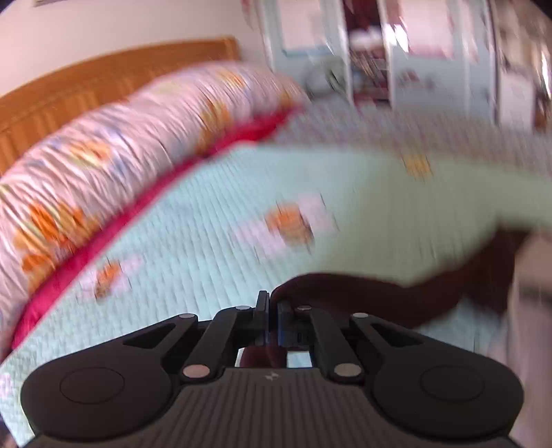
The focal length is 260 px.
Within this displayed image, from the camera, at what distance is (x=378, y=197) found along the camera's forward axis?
0.470m

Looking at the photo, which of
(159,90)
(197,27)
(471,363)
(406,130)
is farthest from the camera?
(197,27)

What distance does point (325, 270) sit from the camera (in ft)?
1.138

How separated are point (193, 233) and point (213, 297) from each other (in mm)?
171

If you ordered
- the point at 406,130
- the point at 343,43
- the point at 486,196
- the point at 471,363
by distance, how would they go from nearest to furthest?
1. the point at 471,363
2. the point at 486,196
3. the point at 406,130
4. the point at 343,43

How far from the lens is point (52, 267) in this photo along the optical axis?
13.63 inches

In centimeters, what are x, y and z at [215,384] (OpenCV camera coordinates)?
(-1.4, 3.9, 5.7)

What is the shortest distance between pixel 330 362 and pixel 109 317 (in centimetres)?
38.6

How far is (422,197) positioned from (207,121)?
0.575 m

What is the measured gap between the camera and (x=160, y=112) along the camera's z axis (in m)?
0.545

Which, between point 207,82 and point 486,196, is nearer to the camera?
point 486,196

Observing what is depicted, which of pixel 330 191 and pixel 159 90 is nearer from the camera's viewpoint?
pixel 330 191

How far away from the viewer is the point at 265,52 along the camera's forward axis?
188.8cm

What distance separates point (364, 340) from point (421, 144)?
814mm

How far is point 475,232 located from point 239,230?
423 mm

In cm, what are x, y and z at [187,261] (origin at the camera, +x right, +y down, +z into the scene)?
(-13.9, 4.5, 40.8)

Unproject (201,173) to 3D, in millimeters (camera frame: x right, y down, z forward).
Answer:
(-182, -160, 645)

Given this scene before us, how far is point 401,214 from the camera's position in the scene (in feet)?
1.358

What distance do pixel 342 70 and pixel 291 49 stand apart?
0.492m

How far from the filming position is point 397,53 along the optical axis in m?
1.498

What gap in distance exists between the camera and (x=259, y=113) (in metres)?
0.891

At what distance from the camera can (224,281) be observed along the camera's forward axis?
36.0 centimetres

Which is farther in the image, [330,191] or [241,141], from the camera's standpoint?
[241,141]
